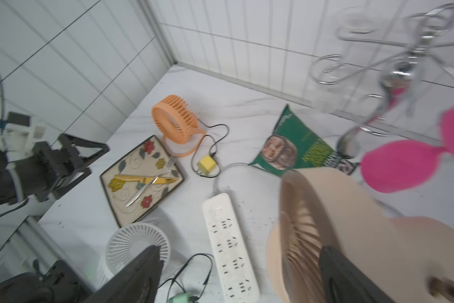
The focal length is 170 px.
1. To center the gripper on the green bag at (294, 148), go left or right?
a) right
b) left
a) right
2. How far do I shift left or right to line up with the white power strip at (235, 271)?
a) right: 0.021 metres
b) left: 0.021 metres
b) left: 0.021 metres
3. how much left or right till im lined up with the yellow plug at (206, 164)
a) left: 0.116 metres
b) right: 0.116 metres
a) left: 0.116 metres
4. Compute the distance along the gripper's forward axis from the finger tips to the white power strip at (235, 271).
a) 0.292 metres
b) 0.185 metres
b) 0.185 metres
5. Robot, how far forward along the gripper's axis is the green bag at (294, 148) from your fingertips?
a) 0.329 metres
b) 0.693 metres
a) 0.329 metres
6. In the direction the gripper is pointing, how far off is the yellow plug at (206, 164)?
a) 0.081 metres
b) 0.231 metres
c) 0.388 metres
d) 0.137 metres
c) 0.388 metres
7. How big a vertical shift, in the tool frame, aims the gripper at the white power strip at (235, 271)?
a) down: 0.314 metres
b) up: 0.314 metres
a) down: 0.314 metres
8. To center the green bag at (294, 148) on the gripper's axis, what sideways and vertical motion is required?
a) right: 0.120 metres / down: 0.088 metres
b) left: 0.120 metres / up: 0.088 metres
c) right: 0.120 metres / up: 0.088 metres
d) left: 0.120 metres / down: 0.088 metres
a) right: 0.120 metres / down: 0.088 metres
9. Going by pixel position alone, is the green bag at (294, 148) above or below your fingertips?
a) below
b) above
b) above
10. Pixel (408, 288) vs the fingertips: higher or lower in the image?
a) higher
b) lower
b) lower
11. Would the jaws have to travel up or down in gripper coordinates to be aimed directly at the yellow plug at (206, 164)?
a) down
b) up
a) down
